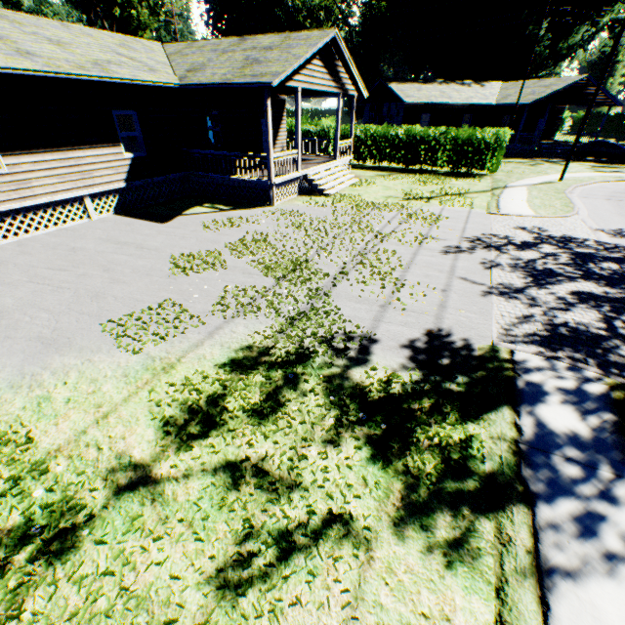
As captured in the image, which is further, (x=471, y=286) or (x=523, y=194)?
(x=523, y=194)

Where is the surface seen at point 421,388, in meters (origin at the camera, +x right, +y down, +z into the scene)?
(1.71, 1.19, 4.89)

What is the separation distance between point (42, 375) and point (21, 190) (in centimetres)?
836

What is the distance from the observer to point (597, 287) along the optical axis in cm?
768

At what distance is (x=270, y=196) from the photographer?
13.8m

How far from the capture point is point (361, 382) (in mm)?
4973

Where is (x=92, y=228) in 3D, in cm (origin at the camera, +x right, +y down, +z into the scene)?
(-792, -304, 1123)

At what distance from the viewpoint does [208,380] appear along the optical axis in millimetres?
4980

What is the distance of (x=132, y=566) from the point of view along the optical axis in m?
2.92

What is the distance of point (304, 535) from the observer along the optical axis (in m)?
3.16

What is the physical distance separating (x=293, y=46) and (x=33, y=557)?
56.6 feet

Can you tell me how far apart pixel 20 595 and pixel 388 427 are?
4028mm

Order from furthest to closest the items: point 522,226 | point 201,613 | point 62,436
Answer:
point 522,226 > point 62,436 > point 201,613

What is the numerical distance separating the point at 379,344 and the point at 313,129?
79.7ft

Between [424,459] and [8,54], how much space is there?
14169 mm

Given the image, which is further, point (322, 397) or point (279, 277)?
point (279, 277)

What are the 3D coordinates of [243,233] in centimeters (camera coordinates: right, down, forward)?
(-240, -274, 1091)

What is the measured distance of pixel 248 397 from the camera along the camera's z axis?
4652 millimetres

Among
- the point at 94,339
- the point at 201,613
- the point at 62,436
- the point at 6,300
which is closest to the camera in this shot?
the point at 201,613

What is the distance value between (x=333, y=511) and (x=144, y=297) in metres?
6.09

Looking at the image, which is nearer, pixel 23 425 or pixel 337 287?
pixel 23 425

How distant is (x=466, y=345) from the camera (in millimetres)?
5816

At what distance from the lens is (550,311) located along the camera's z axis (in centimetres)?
676
